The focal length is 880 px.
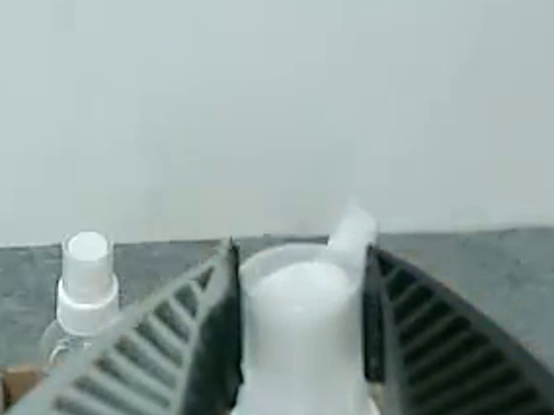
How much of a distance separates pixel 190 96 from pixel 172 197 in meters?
0.074

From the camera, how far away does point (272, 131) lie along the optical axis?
0.550m

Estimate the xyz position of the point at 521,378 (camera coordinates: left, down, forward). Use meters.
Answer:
(-0.028, 0.020, 0.100)

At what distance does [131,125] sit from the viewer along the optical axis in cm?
52.8

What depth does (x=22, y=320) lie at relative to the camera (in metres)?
0.511

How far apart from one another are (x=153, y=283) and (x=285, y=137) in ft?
0.393

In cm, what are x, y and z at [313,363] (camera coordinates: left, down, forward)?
(-0.6, 2.4, 13.9)

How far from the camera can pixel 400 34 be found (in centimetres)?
52.5

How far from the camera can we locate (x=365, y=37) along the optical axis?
52.2 centimetres

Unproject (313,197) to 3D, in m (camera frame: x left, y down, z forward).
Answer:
(-0.024, -0.006, 0.587)

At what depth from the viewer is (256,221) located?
58.9 cm

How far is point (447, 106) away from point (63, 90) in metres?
0.238

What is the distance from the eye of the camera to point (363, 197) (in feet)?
1.953

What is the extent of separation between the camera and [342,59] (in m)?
0.527

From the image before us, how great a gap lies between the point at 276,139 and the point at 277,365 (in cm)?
41.8

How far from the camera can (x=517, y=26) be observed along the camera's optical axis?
53.6 cm

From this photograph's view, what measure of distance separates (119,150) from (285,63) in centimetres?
11.3

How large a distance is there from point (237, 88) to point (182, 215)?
97 mm
